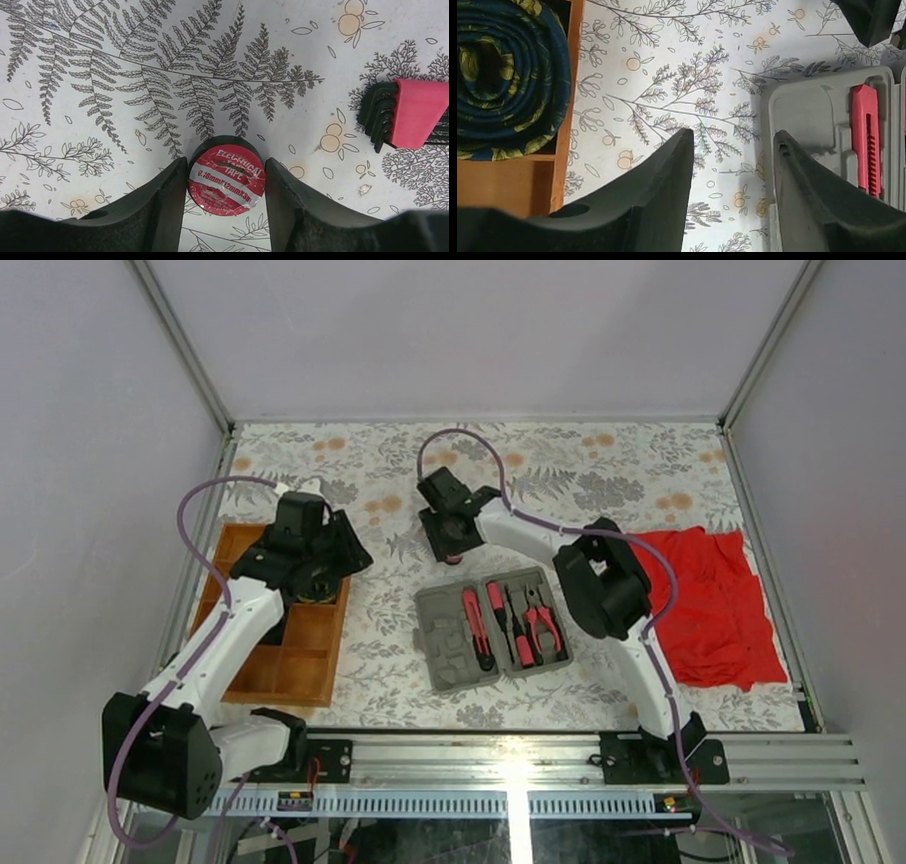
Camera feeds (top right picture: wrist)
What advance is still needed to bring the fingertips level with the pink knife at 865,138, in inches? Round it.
4 inches
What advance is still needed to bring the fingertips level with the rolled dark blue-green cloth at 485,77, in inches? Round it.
2 inches
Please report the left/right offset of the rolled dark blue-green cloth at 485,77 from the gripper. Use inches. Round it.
Left 5 inches
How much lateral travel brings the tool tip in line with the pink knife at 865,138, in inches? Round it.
Right 4 inches
